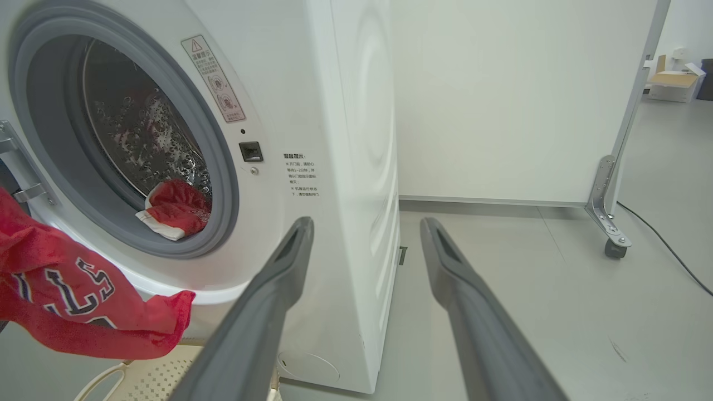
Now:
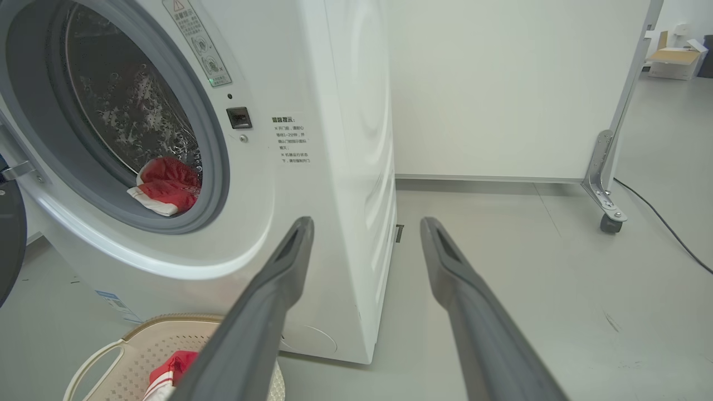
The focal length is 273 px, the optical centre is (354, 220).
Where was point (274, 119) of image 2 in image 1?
[285, 155]
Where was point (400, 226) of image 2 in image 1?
[403, 248]
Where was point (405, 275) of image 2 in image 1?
[409, 299]
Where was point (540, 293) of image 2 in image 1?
[545, 320]
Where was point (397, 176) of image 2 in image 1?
[401, 197]
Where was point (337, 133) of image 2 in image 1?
[346, 167]
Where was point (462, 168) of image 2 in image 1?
[465, 190]
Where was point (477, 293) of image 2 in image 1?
on the gripper
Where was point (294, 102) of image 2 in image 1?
[306, 140]
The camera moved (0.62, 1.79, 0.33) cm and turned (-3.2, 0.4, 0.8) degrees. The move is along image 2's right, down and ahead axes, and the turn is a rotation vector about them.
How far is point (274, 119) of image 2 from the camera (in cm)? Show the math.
Match in image 1: (285, 155)
Lens distortion: small
With the camera's turn undone = (285, 155) rotated by (3.2, -0.4, -0.8) degrees = (281, 140)
Disparity in y = 140 - 119 = 21 px
Pixels from centre = 140 - 220 = -80 px
Depth = (focal length × move down - pixels from centre × move ahead) / disparity = (273 × 1.79 - (-80) × 0.33) / 21 = (488.67 - (-26.4)) / 21 = 515.07 / 21 = 24.5 cm
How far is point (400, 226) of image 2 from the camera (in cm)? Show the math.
Match in image 1: (403, 248)
Lens distortion: small
With the camera's turn undone = (403, 248) rotated by (3.2, -0.4, -0.8) degrees = (401, 232)
Disparity in y = 232 - 226 = 6 px, too small to triangulate
Depth by eye ≈ 87.8 cm
